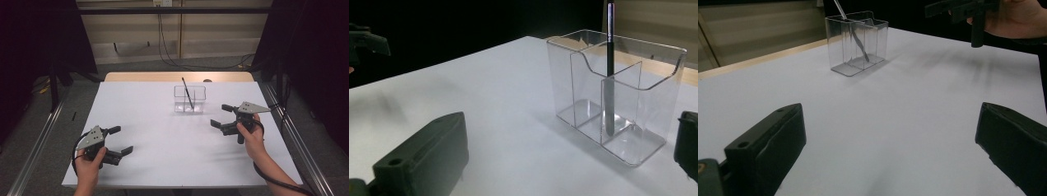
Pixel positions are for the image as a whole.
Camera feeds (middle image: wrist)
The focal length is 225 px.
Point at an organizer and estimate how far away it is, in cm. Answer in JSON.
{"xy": [616, 96], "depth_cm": 19.1}
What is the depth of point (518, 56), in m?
0.513
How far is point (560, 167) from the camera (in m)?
0.223
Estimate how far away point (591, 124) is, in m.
0.237
